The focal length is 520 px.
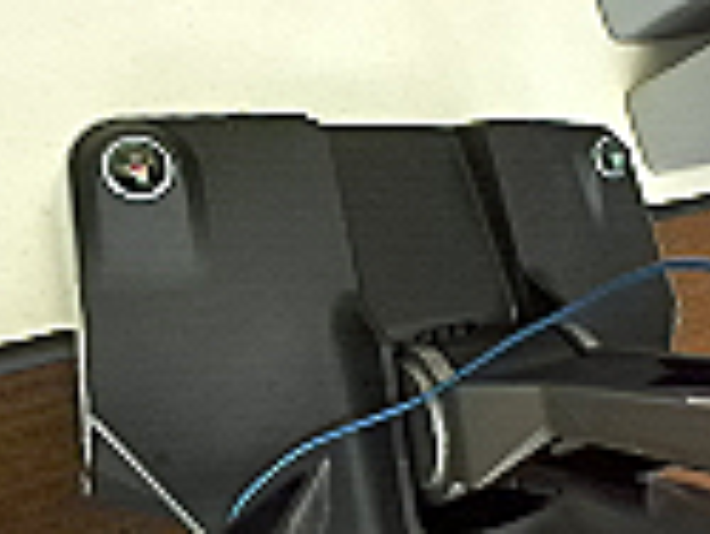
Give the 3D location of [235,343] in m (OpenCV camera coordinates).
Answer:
(-0.098, 0.064, 0.442)

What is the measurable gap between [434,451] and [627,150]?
0.494m

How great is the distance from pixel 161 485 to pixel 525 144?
504 millimetres

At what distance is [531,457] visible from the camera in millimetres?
353

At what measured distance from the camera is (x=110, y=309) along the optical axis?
1.392ft

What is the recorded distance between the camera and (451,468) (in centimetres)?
37.8

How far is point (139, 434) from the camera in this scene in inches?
16.11

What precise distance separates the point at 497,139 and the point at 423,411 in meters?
0.341

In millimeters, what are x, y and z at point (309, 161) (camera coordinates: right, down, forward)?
(-42, -101, 501)

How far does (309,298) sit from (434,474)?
7.15 inches

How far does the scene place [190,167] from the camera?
1.521ft

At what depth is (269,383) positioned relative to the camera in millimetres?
438

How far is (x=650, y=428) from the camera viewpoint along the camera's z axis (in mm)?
238

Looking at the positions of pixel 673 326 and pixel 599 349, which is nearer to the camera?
pixel 599 349

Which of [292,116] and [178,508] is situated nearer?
[178,508]

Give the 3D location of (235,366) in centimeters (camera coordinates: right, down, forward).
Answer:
(-9.7, 8.2, 43.7)

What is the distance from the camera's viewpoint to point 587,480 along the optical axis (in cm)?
31.6

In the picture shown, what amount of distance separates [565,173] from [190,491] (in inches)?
20.29

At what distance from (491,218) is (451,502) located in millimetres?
303

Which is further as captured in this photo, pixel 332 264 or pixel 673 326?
pixel 673 326

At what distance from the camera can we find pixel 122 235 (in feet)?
1.434
